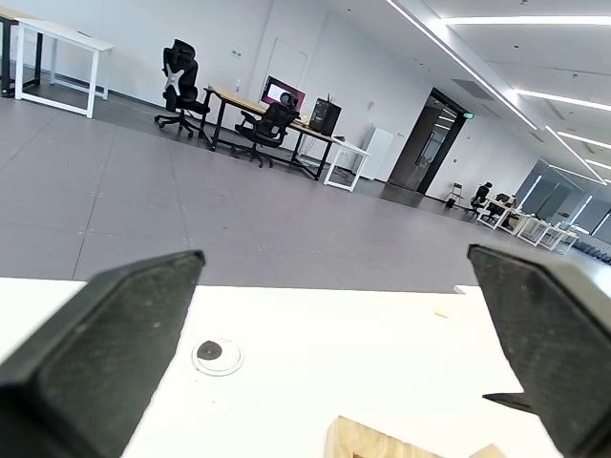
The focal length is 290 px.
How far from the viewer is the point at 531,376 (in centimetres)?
6.8

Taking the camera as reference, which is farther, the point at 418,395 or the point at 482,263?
the point at 418,395

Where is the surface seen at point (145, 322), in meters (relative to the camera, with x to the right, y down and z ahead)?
(-0.041, 0.018, 0.067)

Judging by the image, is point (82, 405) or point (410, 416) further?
point (410, 416)

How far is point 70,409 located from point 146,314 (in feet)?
0.075

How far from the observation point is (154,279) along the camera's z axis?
7.0 centimetres

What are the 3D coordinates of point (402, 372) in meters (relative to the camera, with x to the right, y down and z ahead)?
(0.130, 0.214, 0.477)

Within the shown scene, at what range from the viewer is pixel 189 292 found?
86 mm

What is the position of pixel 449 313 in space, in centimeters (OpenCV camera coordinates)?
(32.5, 18.2, 74.9)

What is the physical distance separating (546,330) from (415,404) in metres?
0.434

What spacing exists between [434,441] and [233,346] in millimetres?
293

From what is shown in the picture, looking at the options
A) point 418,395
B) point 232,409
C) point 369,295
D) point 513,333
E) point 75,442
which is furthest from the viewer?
point 369,295

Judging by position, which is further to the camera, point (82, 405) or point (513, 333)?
point (513, 333)

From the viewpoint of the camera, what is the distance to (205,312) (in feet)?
1.369

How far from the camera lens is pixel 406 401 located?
0.426 metres

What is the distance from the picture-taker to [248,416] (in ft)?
1.028

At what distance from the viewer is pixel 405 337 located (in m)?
0.572

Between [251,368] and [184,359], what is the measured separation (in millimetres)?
80

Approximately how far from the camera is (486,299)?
0.086 m

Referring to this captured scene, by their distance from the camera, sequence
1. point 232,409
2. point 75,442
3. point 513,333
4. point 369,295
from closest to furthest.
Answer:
point 75,442
point 513,333
point 232,409
point 369,295

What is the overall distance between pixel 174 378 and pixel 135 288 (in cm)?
31.3

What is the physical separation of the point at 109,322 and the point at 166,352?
2.4 cm

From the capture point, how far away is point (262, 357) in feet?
1.274
